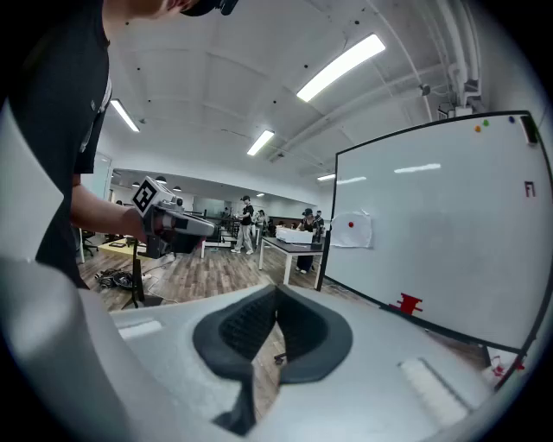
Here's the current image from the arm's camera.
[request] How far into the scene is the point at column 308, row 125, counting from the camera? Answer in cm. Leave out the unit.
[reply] 290.5
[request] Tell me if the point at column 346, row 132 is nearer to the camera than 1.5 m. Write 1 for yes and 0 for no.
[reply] 0
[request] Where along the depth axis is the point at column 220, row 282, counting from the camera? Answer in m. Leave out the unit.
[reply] 2.101
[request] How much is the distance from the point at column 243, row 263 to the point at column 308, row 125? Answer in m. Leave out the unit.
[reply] 4.017
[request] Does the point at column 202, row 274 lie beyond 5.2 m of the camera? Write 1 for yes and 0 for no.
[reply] 0
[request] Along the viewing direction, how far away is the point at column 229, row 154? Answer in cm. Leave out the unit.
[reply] 416.5
